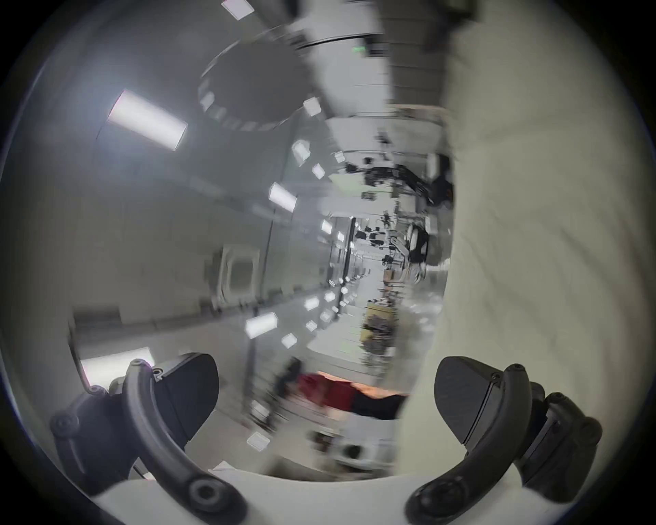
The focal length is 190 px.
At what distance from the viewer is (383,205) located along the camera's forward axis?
5948 mm

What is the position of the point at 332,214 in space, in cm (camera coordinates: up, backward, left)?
(173.1, -670.2, -17.5)

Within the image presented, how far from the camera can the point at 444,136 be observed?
2.240 meters

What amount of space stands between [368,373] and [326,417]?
2.482 meters

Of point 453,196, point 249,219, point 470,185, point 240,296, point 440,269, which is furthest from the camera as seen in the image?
point 249,219

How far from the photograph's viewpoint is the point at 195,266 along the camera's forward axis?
14.197 ft

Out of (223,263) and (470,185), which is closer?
(470,185)

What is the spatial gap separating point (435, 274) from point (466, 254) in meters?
2.495

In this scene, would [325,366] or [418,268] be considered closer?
[418,268]

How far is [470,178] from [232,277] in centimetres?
353.5

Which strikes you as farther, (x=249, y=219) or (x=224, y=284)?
(x=249, y=219)

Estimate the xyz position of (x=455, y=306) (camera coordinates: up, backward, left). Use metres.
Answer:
(-0.188, -0.726, -0.561)

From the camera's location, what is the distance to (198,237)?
4301 mm

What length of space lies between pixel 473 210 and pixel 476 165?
18.7 centimetres

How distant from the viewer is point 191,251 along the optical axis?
13.653 ft

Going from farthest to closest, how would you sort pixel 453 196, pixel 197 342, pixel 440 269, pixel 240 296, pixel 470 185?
pixel 197 342 → pixel 240 296 → pixel 440 269 → pixel 453 196 → pixel 470 185

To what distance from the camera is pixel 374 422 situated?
2.081m

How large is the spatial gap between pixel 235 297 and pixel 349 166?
2.999 metres

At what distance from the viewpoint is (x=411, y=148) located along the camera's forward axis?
285.2 cm

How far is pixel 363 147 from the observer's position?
3113mm

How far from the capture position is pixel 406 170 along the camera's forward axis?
7.689ft

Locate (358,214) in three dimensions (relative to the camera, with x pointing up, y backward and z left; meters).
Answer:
(1.673, -6.380, -1.034)

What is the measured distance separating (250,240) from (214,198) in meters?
2.080
